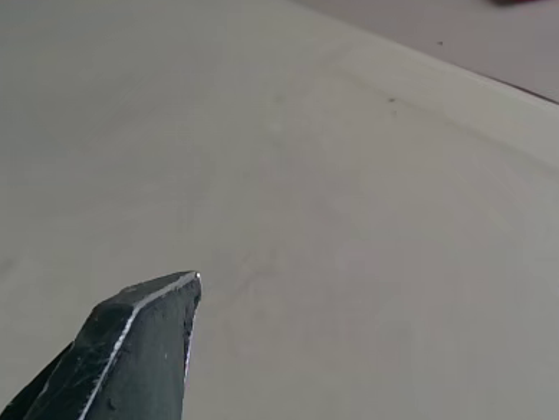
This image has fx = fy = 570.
The camera is separated from pixel (394, 202) by 25.9 centimetres.
From where the picture was taken, pixel (513, 193) is about 25.1 centimetres away.
From the look of it, pixel (141, 265) is 25.2 centimetres from the camera.
From the look of it, pixel (125, 202) is 28.5 centimetres from the camera.
Pixel (299, 354) is at a depth of 20.5 centimetres.
Seen from the camera, pixel (35, 245) lies at a depth of 27.3 centimetres.
The z-distance from the camera to pixel (420, 66) is 34.4 centimetres.
The segment joining pixel (299, 354) and pixel (394, 202) has a length of 9.0 centimetres.
